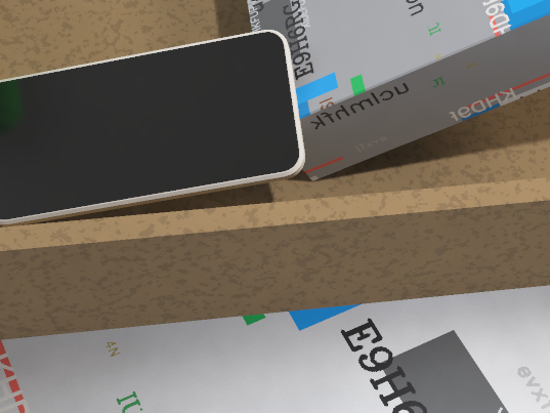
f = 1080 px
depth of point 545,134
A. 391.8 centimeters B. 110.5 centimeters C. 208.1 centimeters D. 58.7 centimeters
D. 58.7 centimeters
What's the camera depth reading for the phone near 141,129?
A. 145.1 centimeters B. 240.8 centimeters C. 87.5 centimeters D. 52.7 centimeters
D. 52.7 centimeters
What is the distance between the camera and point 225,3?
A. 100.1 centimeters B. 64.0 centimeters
B. 64.0 centimeters
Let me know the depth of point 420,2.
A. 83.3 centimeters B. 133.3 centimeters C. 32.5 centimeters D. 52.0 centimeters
D. 52.0 centimeters
